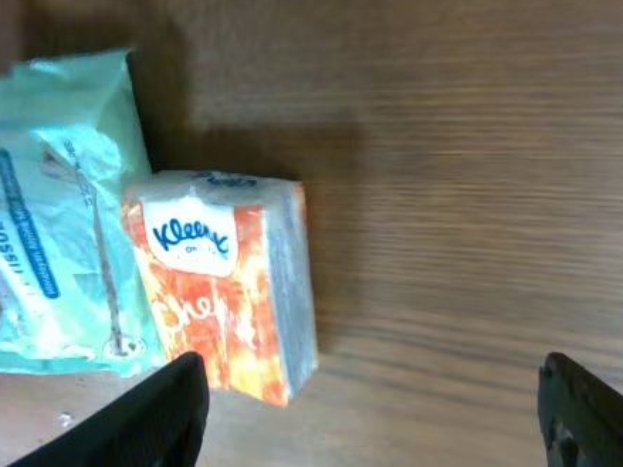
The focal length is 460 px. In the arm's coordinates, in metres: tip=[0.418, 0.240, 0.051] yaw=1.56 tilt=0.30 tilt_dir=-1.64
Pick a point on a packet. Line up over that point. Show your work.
Packet: at (214, 223)
Going straight down, the gripper lands at: (420, 250)
Error right in the picture ≈ -0.055 m
Error up in the picture ≈ 0.014 m
Picture right, in the arm's axes = (cos(yaw), sin(yaw)) = (cos(1.56), sin(1.56)) = (0.011, 1.000)
Picture up, in the arm's axes = (-sin(yaw), cos(yaw)) = (-1.000, 0.011)
Move = error right * picture right + error up * picture up = -0.055 * (0.011, 1.000) + 0.014 * (-1.000, 0.011) = (-0.015, -0.055) m
New position = tip + move = (0.418, 0.240) + (-0.015, -0.055) = (0.403, 0.185) m
Length of the move = sqrt((-0.015)^2 + (-0.055)^2) = 0.057 m
Already lined up (within 0.02 m)? 0.057 >= 0.02, so no
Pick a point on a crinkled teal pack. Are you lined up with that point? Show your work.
Crinkled teal pack: at (31, 161)
Going straight down, the gripper lands at: (420, 250)
Error right in the picture ≈ -0.108 m
Error up in the picture ≈ 0.031 m
Picture right, in the arm's axes = (cos(yaw), sin(yaw)) = (cos(1.56), sin(1.56)) = (0.011, 1.000)
Picture up, in the arm's axes = (-sin(yaw), cos(yaw)) = (-1.000, 0.011)
Move = error right * picture right + error up * picture up = -0.108 * (0.011, 1.000) + 0.031 * (-1.000, 0.011) = (-0.032, -0.108) m
New position = tip + move = (0.418, 0.240) + (-0.032, -0.108) = (0.386, 0.132) m
Length of the move = sqrt((-0.032)^2 + (-0.108)^2) = 0.113 m
Lined up (within 0.02 m)? 0.113 >= 0.02, so no
